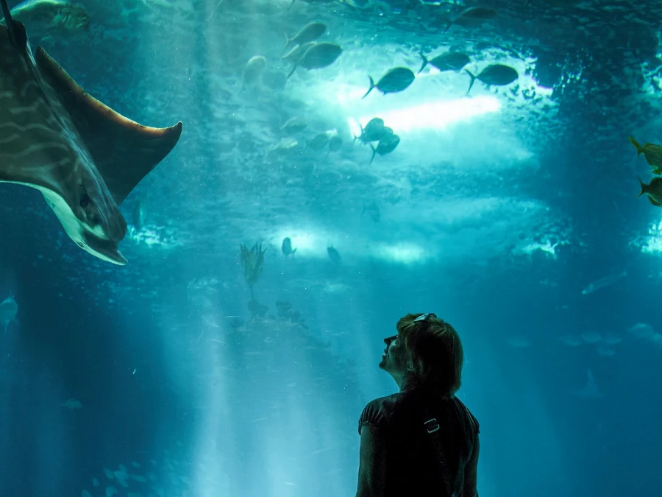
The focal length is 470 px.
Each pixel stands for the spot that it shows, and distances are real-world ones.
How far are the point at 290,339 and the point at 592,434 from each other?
17.4 m

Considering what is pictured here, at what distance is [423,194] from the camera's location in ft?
52.4

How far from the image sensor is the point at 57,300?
14.8 metres

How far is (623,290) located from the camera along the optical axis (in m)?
20.5

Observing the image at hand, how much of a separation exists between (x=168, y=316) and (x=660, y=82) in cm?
1825

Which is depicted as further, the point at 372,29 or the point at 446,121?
the point at 446,121

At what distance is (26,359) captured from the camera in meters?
16.0

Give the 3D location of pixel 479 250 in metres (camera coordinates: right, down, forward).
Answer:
(6.00, 0.09, 19.92)

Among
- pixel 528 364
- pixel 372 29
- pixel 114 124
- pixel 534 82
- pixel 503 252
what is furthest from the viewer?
pixel 528 364

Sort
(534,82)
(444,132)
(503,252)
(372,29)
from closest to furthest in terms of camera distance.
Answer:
1. (372,29)
2. (534,82)
3. (444,132)
4. (503,252)

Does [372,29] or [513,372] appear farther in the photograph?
[513,372]

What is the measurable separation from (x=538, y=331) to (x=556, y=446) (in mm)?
9693

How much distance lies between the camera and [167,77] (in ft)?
29.8

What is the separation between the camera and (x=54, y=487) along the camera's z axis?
16599 millimetres

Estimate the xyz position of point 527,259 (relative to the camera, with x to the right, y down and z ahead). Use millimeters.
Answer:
(7931, 446, 19970)

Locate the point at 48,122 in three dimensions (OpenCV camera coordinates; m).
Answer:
(-2.06, -0.92, 3.29)

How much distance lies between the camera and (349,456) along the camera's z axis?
32.3m

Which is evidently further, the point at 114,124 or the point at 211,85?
the point at 211,85

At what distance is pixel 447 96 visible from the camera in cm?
1140

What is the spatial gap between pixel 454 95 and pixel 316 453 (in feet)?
88.7

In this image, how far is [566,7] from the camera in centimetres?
874

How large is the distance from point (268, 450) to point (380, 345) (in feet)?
32.4

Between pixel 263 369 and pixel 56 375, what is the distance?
1055cm
